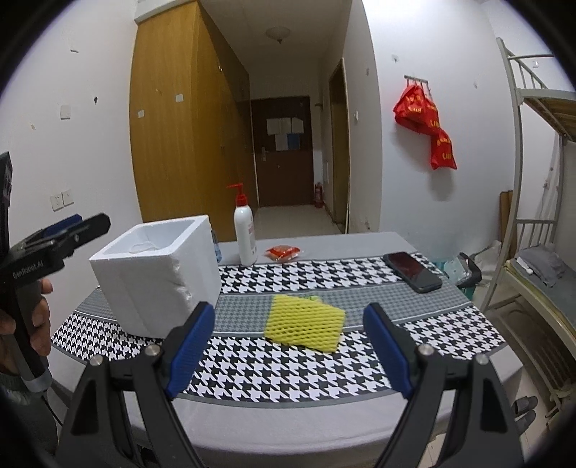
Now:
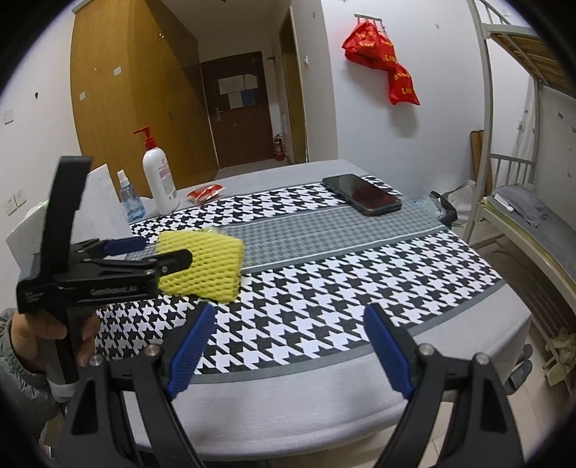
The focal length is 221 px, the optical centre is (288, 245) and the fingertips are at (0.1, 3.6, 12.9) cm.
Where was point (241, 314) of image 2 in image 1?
[342, 361]
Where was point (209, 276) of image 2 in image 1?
[319, 334]
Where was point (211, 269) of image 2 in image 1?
[321, 329]
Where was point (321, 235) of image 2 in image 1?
[388, 307]
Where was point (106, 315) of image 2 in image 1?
[212, 353]
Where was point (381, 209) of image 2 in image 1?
[428, 288]
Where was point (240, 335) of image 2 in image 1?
[344, 374]
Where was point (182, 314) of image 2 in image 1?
[294, 359]
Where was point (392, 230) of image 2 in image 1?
[435, 306]
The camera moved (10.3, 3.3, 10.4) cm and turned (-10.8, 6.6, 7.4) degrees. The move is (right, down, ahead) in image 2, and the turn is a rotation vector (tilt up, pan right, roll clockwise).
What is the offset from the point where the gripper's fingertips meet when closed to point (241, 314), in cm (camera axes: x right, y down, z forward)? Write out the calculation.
Same point in image 1: (342, 361)
Lens distortion: too large to triangulate
Estimated depth ≈ 19.9 cm
Right of the camera ≈ -4.5 cm
Down from the camera ≈ 6.6 cm
From the fingertips = (right, down, depth) - fingertips = (-4.5, 6.6, 19.9) - (0.1, 3.6, 12.9) = (-4.6, 3.0, 7.0) cm
Between the fingers? no
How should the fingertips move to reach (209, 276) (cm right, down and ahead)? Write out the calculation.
Same point in image 1: (319, 334)
Lens distortion: too large to triangulate
Estimated depth ≈ 21.7 cm
Right of the camera ≈ -8.2 cm
Down from the camera ≈ 3.2 cm
From the fingertips = (right, down, depth) - fingertips = (-8.2, 3.2, 21.7) - (0.1, 3.6, 12.9) = (-8.3, -0.4, 8.8) cm
Between the fingers? no
